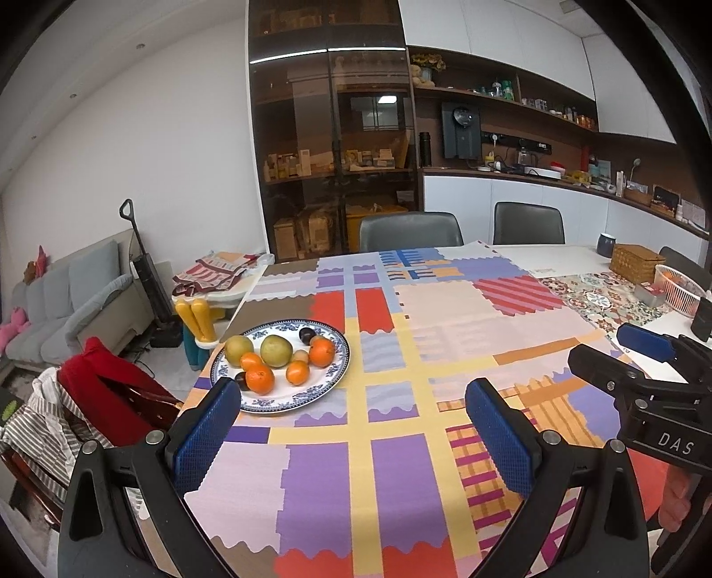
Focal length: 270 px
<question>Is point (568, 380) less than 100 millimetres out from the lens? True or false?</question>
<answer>false</answer>
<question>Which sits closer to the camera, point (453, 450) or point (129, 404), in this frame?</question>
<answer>point (453, 450)</answer>
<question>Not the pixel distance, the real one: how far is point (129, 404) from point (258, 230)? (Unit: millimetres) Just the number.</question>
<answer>1501</answer>
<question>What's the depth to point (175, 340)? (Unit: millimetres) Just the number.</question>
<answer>1681</answer>
